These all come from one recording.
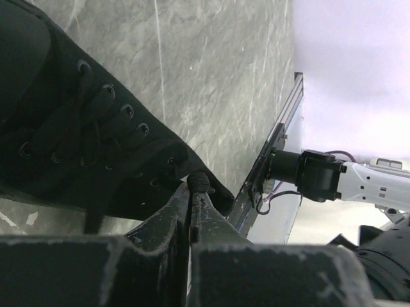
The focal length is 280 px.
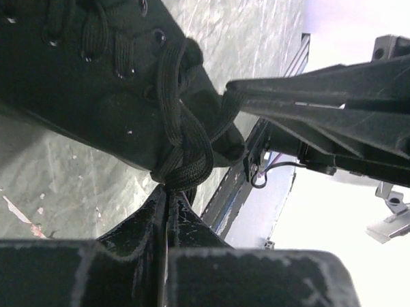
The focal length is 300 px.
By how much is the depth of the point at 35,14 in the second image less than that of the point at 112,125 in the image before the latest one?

60 mm.

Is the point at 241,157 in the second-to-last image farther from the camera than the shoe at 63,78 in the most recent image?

Yes.

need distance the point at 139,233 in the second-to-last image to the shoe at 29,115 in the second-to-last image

Approximately 82 mm.

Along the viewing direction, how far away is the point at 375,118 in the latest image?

Approximately 123 mm.

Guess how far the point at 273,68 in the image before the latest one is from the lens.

Approximately 520 mm.

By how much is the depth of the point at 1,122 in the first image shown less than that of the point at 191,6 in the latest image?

128 mm.

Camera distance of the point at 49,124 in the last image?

Approximately 123 mm.

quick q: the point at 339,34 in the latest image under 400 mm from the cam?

No.

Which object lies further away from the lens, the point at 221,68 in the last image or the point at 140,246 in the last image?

The point at 221,68 in the last image.

